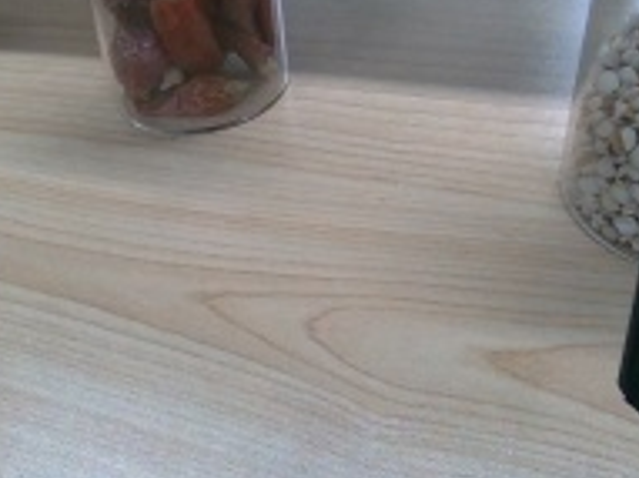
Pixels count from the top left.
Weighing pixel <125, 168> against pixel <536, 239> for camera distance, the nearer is pixel <536, 239>.
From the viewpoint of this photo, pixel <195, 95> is 241 mm away.
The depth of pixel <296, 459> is 156 mm.
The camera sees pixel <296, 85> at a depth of 270 mm.
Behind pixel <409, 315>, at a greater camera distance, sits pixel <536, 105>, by 64 mm.
